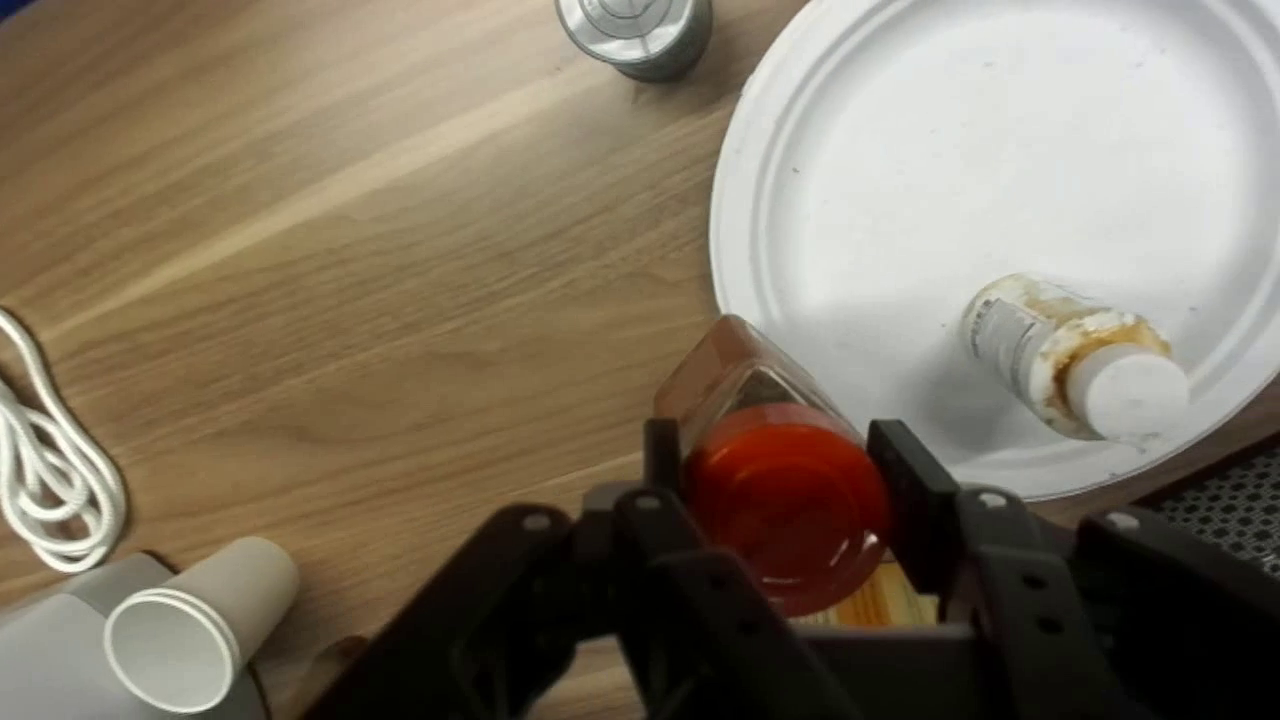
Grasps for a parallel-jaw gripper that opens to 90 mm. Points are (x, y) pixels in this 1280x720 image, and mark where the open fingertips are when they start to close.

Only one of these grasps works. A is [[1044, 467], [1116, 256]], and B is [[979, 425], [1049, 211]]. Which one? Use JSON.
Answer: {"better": "A", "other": "slips"}

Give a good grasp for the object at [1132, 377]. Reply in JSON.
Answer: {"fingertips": [[1007, 438], [1154, 280]]}

